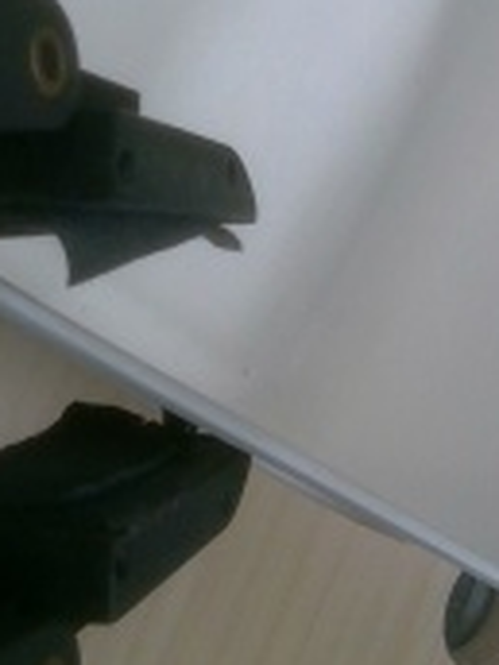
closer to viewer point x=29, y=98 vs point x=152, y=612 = point x=29, y=98
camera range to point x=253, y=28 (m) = 0.246
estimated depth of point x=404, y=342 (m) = 0.248
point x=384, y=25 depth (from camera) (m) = 0.271
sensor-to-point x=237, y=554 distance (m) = 0.273
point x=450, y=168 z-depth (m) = 0.260
